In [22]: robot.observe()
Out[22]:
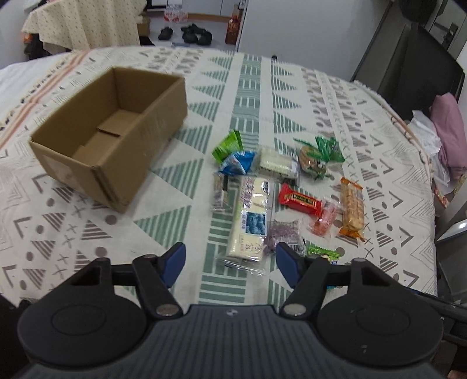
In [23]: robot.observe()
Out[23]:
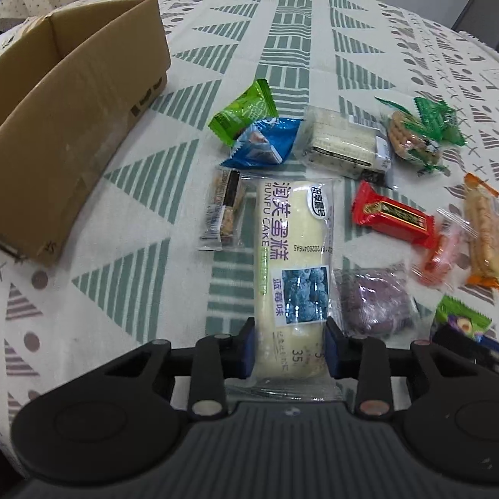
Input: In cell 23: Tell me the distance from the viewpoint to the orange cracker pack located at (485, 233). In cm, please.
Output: 18.9
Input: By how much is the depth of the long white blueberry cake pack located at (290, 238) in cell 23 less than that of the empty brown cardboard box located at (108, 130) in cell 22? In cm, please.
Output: 17.2
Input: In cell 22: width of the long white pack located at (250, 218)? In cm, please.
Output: 4.3
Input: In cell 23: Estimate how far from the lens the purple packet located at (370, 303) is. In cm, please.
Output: 16.2
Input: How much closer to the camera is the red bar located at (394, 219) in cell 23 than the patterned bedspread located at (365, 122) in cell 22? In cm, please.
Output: 28.0
